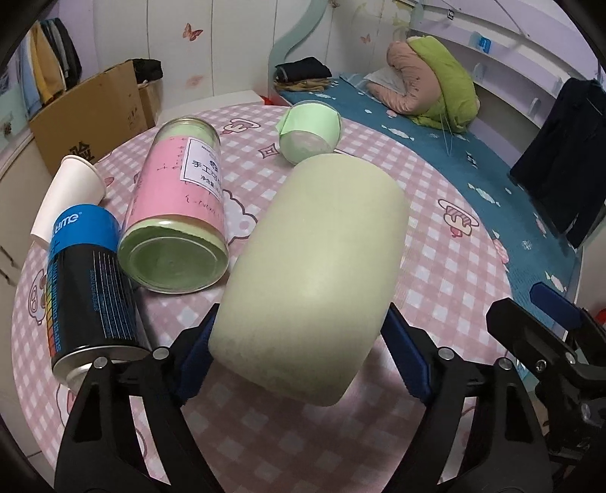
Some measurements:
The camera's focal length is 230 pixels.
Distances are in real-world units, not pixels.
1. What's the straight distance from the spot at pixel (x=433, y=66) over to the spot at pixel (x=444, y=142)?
~0.488 m
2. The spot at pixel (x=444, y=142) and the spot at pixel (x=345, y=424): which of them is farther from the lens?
the spot at pixel (x=444, y=142)
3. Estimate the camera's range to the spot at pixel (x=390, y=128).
~0.968 m
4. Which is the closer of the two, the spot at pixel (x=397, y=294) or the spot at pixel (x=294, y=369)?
the spot at pixel (x=294, y=369)
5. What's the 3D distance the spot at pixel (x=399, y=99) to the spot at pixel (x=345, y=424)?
~1.455 m
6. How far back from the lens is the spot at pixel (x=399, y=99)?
~1.077 m
